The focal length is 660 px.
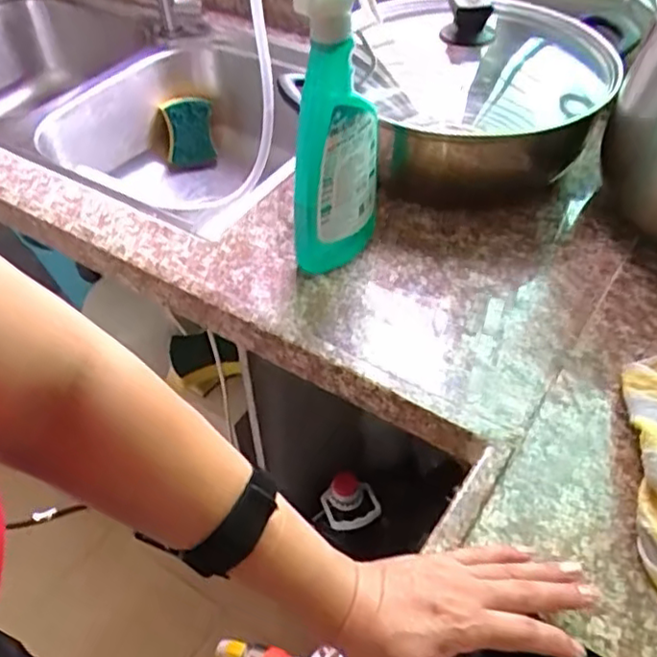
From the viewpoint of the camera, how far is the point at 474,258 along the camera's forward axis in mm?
652

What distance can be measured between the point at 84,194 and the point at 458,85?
409 mm

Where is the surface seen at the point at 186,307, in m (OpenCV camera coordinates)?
(-0.134, -0.019, 0.629)

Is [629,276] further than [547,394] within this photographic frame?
Yes

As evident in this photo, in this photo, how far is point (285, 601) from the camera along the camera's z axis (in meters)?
0.375

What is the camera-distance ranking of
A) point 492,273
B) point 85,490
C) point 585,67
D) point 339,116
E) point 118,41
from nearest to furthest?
point 85,490 < point 339,116 < point 492,273 < point 585,67 < point 118,41

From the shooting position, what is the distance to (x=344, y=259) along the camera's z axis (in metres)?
0.649

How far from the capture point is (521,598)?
393mm

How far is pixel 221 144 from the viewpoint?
3.364 feet

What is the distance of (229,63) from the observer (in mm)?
958

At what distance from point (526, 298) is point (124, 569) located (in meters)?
0.965

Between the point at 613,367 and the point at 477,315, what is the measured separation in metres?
0.120

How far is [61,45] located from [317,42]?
31.23 inches

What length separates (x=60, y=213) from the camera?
0.692 metres

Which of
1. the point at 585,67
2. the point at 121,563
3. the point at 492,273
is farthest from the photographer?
the point at 121,563

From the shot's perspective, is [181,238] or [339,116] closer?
[339,116]

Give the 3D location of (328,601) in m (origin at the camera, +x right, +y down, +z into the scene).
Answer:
(0.000, 0.154, 0.371)

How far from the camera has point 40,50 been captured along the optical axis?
1.115 m

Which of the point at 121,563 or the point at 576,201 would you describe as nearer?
the point at 576,201

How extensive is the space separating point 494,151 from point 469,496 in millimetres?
347

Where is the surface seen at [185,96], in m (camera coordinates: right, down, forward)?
(-0.208, -0.337, 0.972)

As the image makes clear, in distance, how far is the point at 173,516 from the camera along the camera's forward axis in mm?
337

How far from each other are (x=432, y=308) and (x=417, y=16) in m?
0.345
